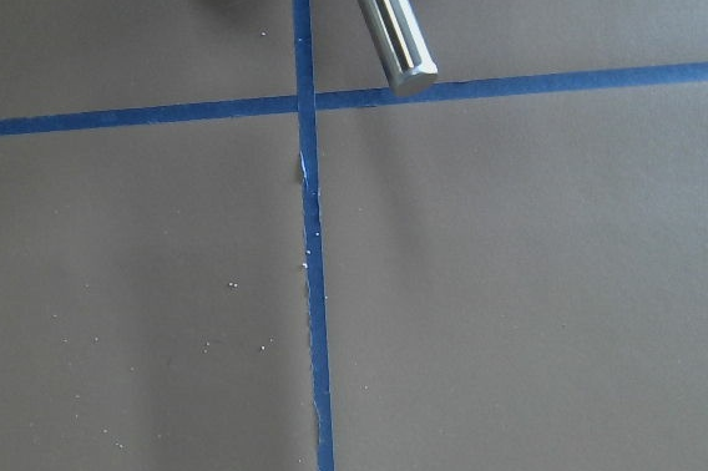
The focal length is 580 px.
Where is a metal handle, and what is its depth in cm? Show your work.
Pixel: (389, 25)
Edges: (369, 28), (413, 12)
Apparent span = sqrt((413 - 369)^2 + (28 - 12)^2) = 47 px
Real span ≈ 1.8 cm
Depth = focal length * real span / apparent span = 580 * 1.8 / 47 = 22.2 cm
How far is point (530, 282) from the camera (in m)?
0.327
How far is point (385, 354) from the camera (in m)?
0.337
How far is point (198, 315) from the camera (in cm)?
34.7
